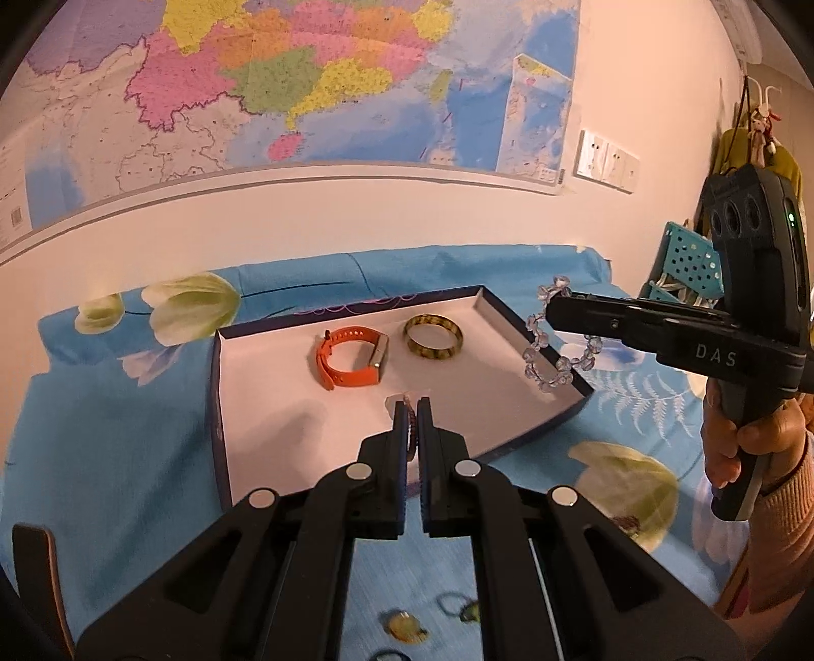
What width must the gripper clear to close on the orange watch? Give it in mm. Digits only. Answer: 59
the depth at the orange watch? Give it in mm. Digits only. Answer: 251
